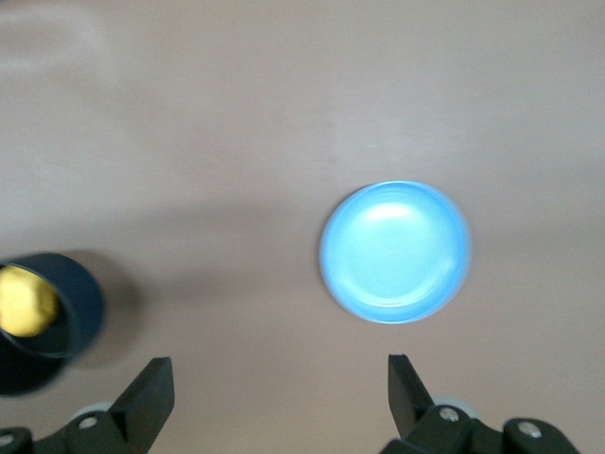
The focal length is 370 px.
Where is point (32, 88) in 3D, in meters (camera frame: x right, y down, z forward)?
(-0.365, -0.188, 0.485)

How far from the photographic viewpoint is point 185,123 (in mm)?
496

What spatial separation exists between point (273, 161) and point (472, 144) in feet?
0.911

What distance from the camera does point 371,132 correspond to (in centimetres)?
50.3

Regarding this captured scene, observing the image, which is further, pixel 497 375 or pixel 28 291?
pixel 497 375

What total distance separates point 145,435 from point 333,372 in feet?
1.483

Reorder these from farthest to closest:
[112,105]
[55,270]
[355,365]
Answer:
[355,365], [112,105], [55,270]

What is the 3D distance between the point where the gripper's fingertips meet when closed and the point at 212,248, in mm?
374

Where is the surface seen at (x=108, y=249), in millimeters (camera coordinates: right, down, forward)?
(-277, 29, 513)

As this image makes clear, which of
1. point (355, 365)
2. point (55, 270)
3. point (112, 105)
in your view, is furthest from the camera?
point (355, 365)

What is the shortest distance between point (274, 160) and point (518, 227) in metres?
0.363

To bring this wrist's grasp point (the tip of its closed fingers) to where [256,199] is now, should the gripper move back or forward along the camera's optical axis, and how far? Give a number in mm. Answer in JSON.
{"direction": "forward", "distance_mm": 347}

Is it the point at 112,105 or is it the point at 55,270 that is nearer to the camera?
the point at 55,270

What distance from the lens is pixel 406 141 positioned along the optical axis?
50.6 cm

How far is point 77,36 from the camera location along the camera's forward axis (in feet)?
1.569

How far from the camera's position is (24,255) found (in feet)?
1.599

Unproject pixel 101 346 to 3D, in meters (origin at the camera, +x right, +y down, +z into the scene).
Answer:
(-0.296, 0.172, 0.528)

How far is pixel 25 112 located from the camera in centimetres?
48.9

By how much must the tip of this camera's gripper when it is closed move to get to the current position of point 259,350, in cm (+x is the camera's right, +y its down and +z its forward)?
(-5.6, 11.9, 37.1)

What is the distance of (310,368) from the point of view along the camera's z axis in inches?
21.23

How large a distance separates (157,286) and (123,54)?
0.318 metres

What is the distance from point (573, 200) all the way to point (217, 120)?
516 millimetres

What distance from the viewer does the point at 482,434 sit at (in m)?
0.101

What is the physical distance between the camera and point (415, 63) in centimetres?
49.3

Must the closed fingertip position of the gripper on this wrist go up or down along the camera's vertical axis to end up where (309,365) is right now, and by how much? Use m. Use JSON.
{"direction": "down", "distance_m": 0.142}

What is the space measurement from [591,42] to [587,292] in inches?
13.91

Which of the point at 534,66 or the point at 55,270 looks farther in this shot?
the point at 534,66
